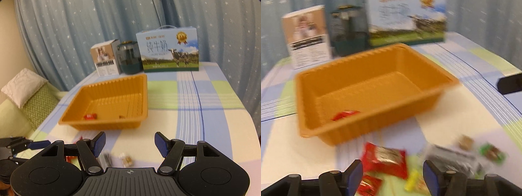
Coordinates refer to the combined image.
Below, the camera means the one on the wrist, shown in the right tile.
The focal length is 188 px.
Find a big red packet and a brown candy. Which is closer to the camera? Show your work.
Big red packet: at (386, 162), depth ≈ 23.4 cm
Brown candy: at (464, 142), depth ≈ 27.3 cm
Compare the depths: 23.4 < 27.3
Closer: big red packet
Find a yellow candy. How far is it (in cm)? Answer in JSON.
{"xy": [411, 180], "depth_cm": 23.2}
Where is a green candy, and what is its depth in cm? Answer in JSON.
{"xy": [491, 152], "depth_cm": 25.1}
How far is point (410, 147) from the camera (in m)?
0.29
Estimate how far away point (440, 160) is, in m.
0.24
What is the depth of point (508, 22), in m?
0.89
